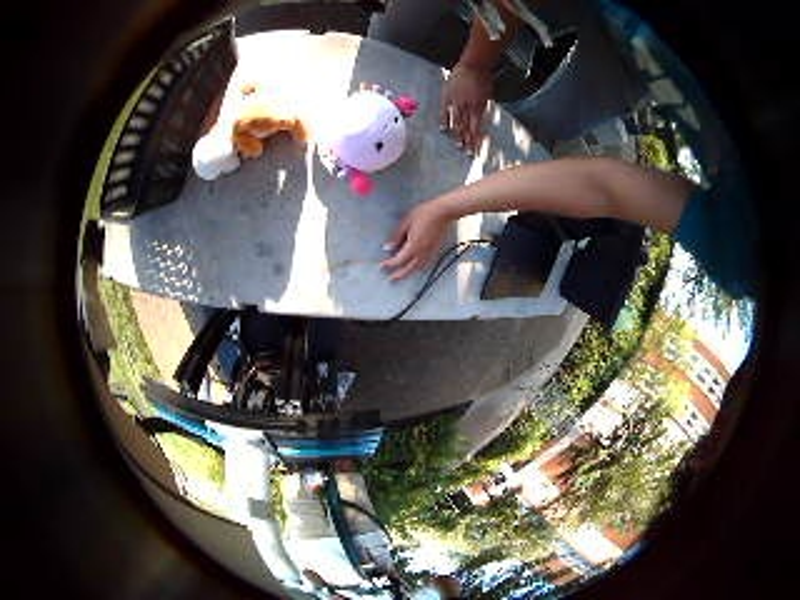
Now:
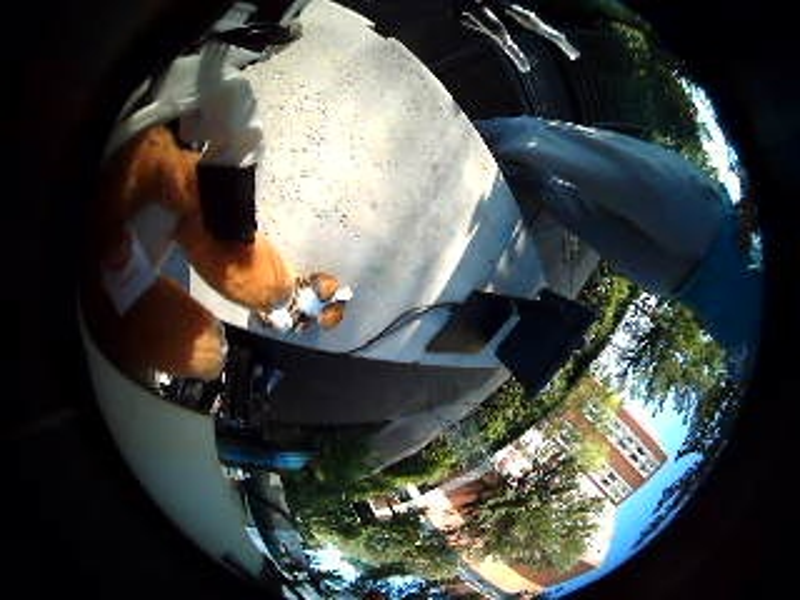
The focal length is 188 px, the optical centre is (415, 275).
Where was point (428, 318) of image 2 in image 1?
[471, 259]
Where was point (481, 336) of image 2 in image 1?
[537, 273]
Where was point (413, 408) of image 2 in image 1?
[492, 383]
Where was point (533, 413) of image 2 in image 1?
[614, 363]
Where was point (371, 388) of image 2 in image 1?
[444, 369]
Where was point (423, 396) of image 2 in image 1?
[499, 367]
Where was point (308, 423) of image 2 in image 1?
[391, 420]
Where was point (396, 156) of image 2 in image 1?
hidden
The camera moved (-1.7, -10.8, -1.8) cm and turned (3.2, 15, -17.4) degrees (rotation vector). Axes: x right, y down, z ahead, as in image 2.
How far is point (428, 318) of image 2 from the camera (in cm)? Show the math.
Match in image 1: (471, 259)
Lens distortion: small
With the camera's turn undone = (471, 259) rotated by (-3.2, -15, 17.4) degrees = (421, 279)
Shift in y = 279 - 318 = -39 px
Pixels from centre = 279 - 275 = 4 px
Depth = (focal length · move down - pixels from centre · move ahead) / shift = (188 · (-10.8) - 4 · (-1.8)) / (-39) = (-2030.4 - (-7.2)) / (-39) = -2023.2 / (-39) = 51.9 cm
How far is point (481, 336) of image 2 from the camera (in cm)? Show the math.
Match in image 1: (537, 273)
Lens distortion: too large to triangulate
Estimated depth ≈ 70.0 cm
